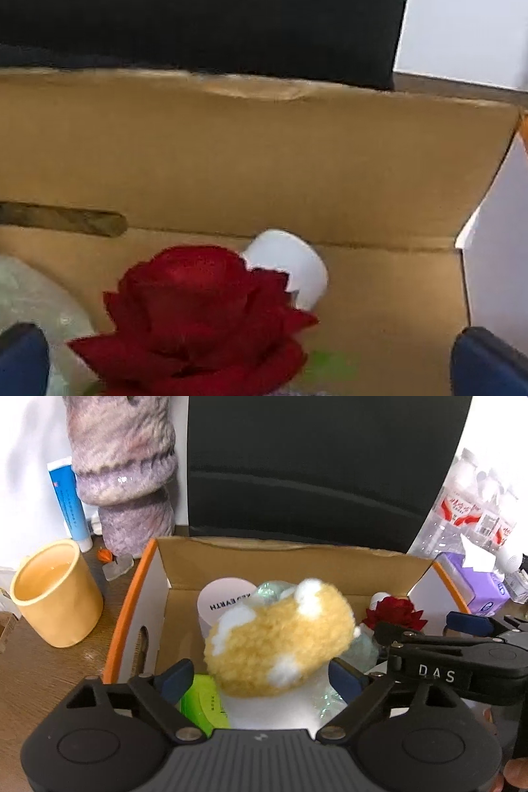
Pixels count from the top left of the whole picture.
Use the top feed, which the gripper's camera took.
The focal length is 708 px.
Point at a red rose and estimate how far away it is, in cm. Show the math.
Location: (204, 329)
Edge pixels: (92, 372), (288, 294)
Apparent size = sqrt((288 - 92)**2 + (372 - 294)**2) = 211 px
Physical size ~ 5.1 cm
Depth = focal length * physical size / apparent size = 708 * 5.1 / 211 = 17.1 cm
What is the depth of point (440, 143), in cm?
22.2
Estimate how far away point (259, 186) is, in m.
0.243
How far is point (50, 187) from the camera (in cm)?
25.4
